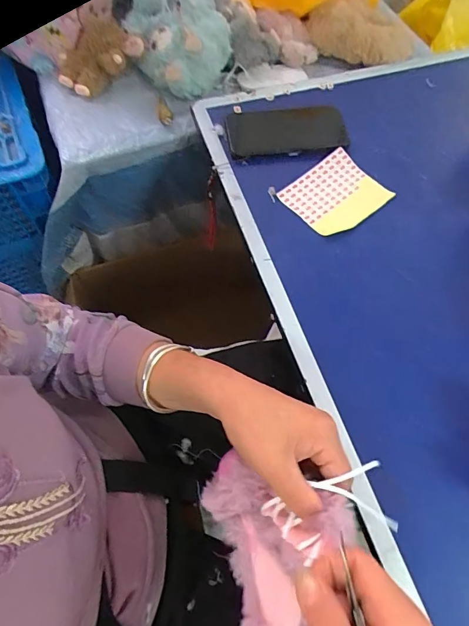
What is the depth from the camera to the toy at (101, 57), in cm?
62.2
